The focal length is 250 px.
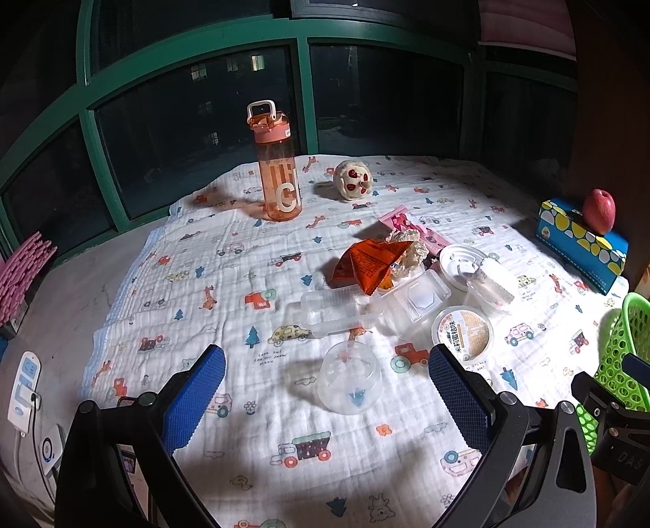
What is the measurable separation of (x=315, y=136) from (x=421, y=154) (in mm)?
389

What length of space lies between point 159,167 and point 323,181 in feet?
1.55

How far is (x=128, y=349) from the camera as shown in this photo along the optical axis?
10.53 inches

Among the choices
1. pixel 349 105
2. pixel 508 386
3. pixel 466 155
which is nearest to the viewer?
pixel 508 386

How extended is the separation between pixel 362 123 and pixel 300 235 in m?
0.46

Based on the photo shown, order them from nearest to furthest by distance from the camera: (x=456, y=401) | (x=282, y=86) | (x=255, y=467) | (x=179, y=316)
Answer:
(x=456, y=401), (x=255, y=467), (x=179, y=316), (x=282, y=86)

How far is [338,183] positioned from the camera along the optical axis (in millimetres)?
516

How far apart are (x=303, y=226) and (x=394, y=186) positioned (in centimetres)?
27.9

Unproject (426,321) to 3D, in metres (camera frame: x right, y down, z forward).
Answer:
(0.122, 0.054, 0.278)

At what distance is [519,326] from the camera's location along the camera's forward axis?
248 millimetres

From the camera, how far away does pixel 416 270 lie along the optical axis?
1.141ft

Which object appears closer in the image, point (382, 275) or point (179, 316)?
point (382, 275)

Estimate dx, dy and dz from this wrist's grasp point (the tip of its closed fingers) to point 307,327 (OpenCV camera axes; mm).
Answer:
(-19, 25, 155)

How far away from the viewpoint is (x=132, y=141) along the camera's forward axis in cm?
46.0

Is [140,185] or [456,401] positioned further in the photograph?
[140,185]

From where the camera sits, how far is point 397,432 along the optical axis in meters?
0.19

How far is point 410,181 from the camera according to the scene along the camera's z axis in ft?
2.02

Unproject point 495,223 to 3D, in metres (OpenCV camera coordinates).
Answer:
(0.365, -0.113, 0.436)

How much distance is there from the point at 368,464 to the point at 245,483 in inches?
4.30

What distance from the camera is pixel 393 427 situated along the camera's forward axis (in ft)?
0.62

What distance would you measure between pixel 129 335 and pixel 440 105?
40.74 inches

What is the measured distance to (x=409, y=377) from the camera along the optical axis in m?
0.23

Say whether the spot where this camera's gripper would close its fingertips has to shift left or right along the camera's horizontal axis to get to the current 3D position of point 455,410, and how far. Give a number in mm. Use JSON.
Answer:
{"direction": "right", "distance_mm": 50}

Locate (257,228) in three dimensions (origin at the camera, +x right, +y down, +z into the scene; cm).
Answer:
(-13.2, -9.4, 47.6)

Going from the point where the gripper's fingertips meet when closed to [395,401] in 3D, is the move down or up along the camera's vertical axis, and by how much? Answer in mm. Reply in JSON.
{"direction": "down", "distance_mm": 84}

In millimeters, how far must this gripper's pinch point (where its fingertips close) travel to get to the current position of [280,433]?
133
